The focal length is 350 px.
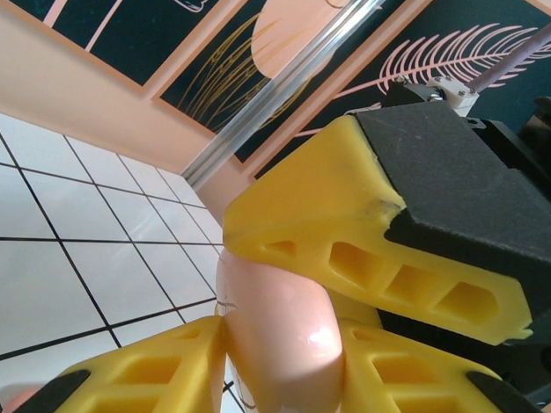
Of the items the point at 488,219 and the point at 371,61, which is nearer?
the point at 488,219

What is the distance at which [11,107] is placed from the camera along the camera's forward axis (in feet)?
1.412

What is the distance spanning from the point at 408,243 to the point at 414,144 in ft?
0.082

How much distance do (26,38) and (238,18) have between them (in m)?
0.310

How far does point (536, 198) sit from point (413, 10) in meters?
0.797

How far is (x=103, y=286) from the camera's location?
32.9 centimetres

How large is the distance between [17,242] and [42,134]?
213mm

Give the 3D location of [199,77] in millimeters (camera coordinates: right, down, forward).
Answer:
(-136, -231, 620)

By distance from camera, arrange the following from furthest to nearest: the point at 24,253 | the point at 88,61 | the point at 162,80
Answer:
1. the point at 162,80
2. the point at 88,61
3. the point at 24,253

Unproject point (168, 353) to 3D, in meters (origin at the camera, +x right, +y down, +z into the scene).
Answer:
(-0.022, 0.030, 0.070)

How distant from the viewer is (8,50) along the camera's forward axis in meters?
0.390

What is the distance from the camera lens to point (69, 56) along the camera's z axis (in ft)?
1.446

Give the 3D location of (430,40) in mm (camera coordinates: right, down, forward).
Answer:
(313, -334, 699)

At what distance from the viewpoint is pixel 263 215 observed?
0.243 feet

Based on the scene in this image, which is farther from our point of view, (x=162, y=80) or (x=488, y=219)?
(x=162, y=80)

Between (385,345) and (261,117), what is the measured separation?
0.753 m

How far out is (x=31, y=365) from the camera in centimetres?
22.5

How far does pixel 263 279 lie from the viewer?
7.4 cm

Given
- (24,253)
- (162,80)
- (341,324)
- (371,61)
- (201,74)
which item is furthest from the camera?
(371,61)

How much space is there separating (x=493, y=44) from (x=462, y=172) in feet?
2.499

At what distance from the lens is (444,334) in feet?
0.395

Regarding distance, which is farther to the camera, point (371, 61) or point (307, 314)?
point (371, 61)

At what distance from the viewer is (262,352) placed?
69 millimetres
